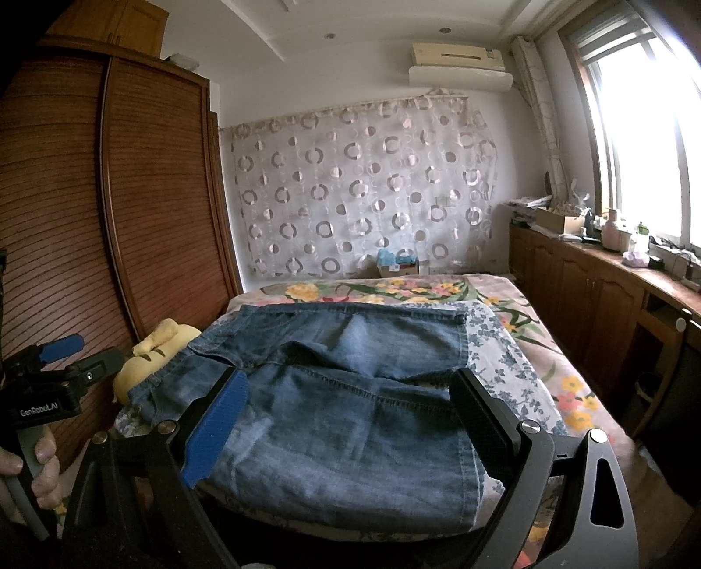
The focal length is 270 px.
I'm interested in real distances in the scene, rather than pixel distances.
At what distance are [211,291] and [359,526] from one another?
149.1 cm

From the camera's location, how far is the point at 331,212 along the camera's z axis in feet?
7.269

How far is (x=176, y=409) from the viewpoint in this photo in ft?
0.709

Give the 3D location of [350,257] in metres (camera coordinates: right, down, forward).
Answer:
(0.056, -0.397, 2.316)

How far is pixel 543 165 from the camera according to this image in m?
1.677

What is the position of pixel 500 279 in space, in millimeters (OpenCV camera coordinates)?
(883, -139, 1362)

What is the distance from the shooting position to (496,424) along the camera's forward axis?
76 mm

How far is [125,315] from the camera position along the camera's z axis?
82.8cm

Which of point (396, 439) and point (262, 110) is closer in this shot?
point (396, 439)

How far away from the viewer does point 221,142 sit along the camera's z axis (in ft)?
7.051

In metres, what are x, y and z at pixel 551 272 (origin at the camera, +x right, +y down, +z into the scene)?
(1.359, -0.202, 1.411)

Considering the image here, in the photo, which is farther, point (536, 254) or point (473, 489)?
point (536, 254)

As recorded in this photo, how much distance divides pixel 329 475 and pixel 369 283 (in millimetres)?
1401

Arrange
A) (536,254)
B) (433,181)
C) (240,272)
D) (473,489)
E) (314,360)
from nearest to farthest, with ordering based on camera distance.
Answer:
1. (473,489)
2. (314,360)
3. (536,254)
4. (433,181)
5. (240,272)

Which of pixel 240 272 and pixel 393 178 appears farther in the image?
pixel 240 272

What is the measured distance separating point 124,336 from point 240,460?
40.32 inches

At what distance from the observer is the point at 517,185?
180.0 centimetres

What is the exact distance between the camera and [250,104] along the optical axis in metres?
2.003

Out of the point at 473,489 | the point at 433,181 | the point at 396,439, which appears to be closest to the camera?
the point at 473,489

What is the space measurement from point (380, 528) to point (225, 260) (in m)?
1.688

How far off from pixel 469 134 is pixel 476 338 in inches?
87.00

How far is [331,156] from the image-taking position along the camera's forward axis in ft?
6.737

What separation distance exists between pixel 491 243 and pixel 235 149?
245.1cm
